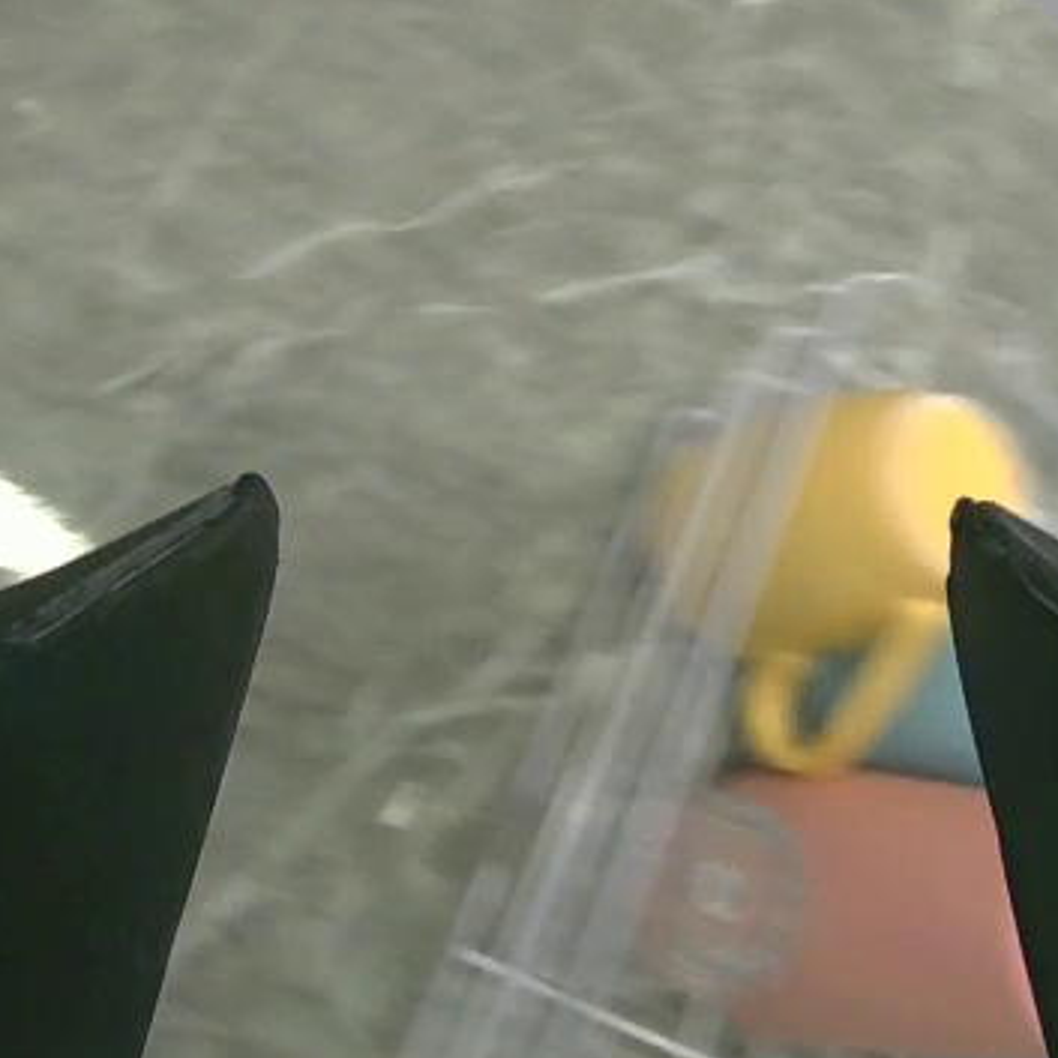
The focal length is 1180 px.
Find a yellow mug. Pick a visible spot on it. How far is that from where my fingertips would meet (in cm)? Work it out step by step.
Where the fingertips would meet: at (608, 522), depth ~ 14.9 cm
Yellow mug: at (855, 555), depth ~ 32.7 cm
Forward = object depth - fingertip depth = 32.7 - 14.9 = 17.8 cm
Right of the fingertips ~ 6.2 cm
Down from the fingertips ~ 3.1 cm
Distance = sqrt(forward**2 + right**2 + down**2) = sqrt(17.8**2 + 6.2**2 + 3.1**2) = 19.1 cm
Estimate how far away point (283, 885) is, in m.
0.324
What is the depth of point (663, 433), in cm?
43.1
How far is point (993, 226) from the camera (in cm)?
56.5
